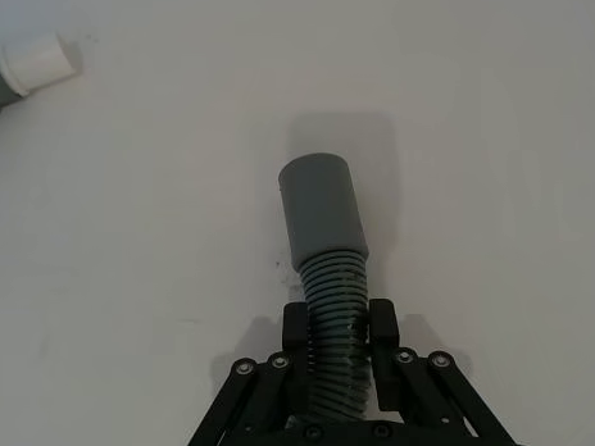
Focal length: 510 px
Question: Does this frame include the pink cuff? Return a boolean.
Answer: false

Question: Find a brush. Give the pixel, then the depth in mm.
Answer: I can't find the brush in this picture.

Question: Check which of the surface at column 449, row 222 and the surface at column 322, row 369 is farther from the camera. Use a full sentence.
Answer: Of the surface at column 449, row 222 and the surface at column 322, row 369, the more distant from the viewpoint is the surface at column 449, row 222.

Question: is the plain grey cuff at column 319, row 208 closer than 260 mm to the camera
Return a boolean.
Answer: true

